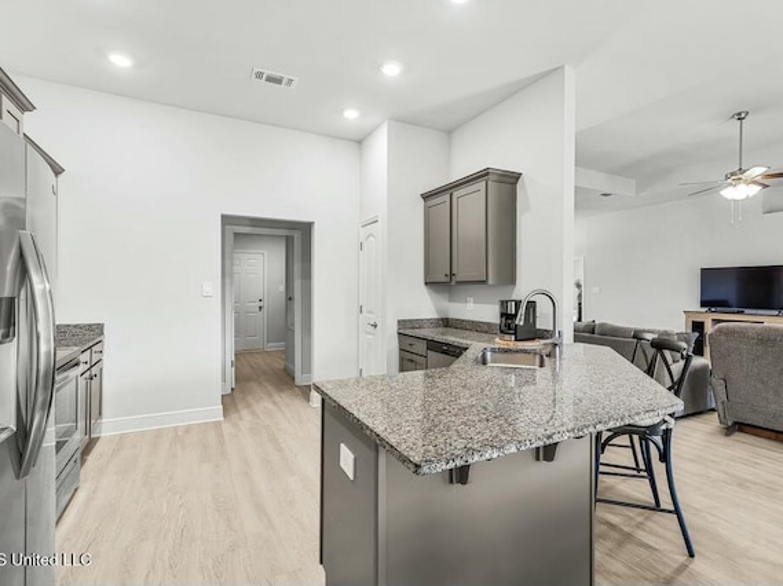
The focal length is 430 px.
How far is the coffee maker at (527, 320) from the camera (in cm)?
328.5
